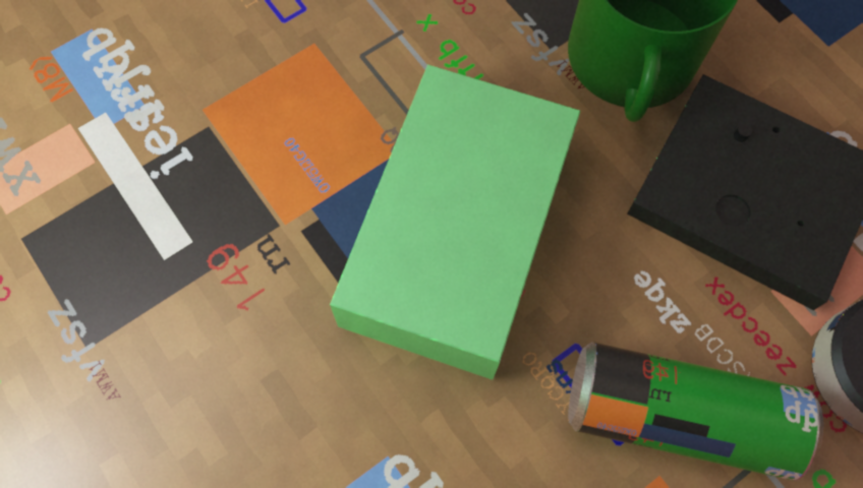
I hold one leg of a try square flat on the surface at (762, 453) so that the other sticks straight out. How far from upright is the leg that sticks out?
around 47 deg
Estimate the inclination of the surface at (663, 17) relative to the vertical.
around 90 deg
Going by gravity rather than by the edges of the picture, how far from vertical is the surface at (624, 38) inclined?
around 0 deg
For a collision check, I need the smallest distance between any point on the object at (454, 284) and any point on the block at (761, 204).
around 5.1 cm
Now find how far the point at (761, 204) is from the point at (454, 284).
around 21.4 cm
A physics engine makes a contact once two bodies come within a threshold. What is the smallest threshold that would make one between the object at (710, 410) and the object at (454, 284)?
around 4.5 cm
